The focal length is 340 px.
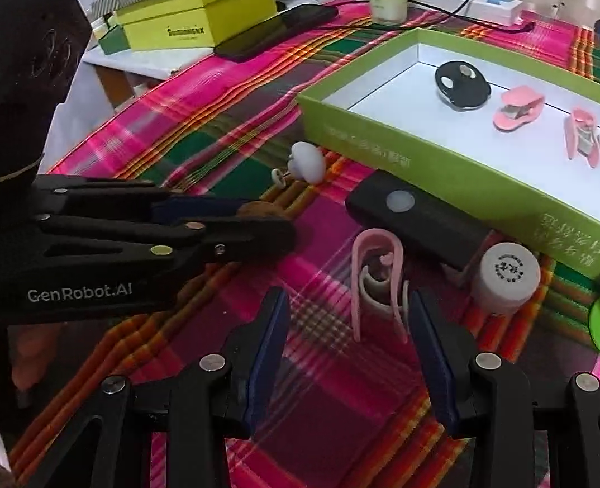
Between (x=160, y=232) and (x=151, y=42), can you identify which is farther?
(x=151, y=42)

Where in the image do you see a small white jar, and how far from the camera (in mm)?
(508, 275), 117 mm

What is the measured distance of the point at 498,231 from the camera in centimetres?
14.9

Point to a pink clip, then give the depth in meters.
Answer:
[379, 280], 0.137 meters

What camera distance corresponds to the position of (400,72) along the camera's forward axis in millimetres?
256

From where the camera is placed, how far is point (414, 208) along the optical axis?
0.144 metres

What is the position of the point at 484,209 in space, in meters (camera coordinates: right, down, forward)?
(0.087, -0.015, 0.146)

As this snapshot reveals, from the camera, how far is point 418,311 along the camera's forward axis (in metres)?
0.104

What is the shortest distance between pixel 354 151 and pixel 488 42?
0.810 ft

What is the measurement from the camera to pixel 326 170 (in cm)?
19.0

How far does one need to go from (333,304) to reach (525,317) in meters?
0.086

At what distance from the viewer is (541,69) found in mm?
183

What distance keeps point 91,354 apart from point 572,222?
0.243 m

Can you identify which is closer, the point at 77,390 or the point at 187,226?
the point at 187,226

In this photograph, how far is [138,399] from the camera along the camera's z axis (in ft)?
0.240

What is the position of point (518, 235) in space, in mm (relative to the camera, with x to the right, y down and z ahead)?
(103, -2, 140)

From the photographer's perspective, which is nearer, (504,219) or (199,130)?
(504,219)

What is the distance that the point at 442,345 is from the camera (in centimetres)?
8.2

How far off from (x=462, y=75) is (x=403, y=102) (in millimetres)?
49
